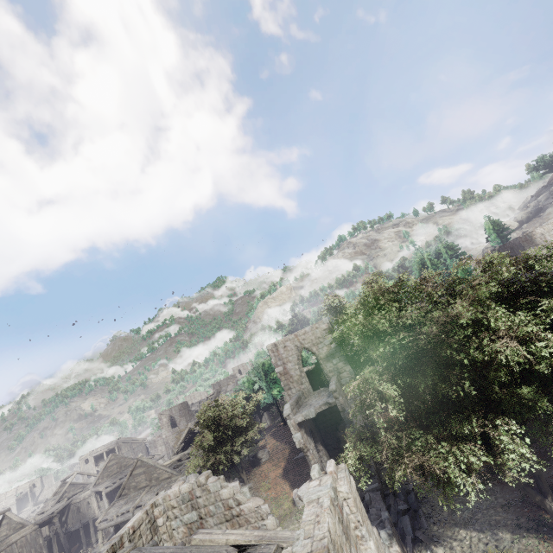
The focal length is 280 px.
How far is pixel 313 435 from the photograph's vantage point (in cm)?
2050

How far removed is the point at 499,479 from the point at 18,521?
50.5 meters

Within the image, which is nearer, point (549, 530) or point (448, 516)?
point (549, 530)

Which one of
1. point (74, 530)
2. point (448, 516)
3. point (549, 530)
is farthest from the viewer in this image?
point (74, 530)

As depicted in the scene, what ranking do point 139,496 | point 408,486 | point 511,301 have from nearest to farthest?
point 511,301 → point 408,486 → point 139,496

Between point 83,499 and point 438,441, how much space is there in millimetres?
52392

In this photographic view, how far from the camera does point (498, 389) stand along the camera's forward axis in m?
8.53

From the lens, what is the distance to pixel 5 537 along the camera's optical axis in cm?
3347

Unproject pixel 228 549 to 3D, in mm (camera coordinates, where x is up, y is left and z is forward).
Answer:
(-9141, 1603, 9242)

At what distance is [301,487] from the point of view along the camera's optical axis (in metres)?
8.89

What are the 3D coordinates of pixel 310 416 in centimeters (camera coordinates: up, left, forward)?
(-898, -220, 1780)

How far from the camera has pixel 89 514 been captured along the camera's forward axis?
119ft

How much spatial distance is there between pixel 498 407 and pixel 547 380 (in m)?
1.62

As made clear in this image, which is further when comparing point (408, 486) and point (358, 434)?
point (408, 486)

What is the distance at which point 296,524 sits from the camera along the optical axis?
56.7 feet

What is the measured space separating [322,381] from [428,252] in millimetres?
31960

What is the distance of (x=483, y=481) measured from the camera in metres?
13.7

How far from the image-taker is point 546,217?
73.8 metres

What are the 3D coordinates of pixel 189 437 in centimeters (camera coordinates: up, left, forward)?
(-2362, 1273, 4053)

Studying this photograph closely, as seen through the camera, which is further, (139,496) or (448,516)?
(139,496)

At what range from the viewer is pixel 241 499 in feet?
42.8

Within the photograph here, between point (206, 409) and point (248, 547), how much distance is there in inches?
641

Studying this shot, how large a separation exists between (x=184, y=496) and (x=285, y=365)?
482 inches
